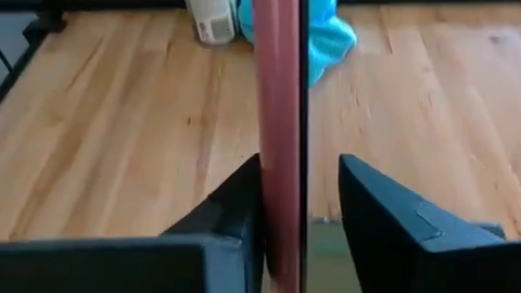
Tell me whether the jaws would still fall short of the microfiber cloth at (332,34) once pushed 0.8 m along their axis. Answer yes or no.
No.
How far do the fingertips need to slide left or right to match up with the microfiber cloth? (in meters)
Right 0.058 m.
